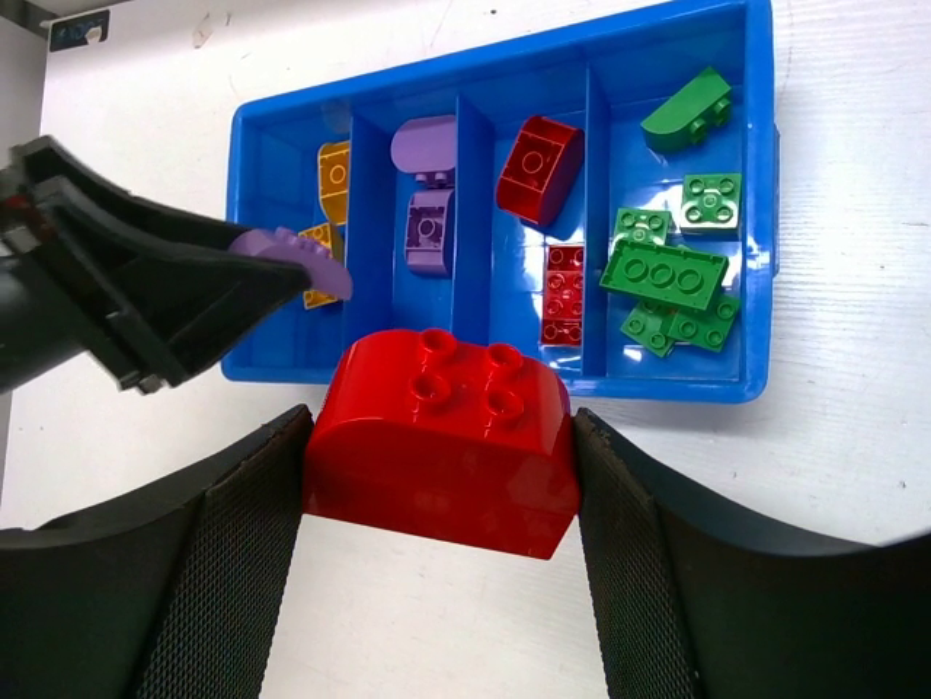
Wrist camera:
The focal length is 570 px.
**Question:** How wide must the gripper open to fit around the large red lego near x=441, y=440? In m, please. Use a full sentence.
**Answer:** The real width of the large red lego near x=441, y=440 is roughly 0.056 metres.

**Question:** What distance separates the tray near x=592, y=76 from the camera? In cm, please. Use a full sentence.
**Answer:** The distance between the lens and the tray near x=592, y=76 is 32.5 centimetres.

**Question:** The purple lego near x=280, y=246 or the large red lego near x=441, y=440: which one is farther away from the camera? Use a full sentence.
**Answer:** Of the purple lego near x=280, y=246 and the large red lego near x=441, y=440, the one sitting further away is the purple lego.

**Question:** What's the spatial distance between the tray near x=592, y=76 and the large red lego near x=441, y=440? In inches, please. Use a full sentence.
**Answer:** distance from the tray near x=592, y=76 to the large red lego near x=441, y=440 is roughly 11.1 inches

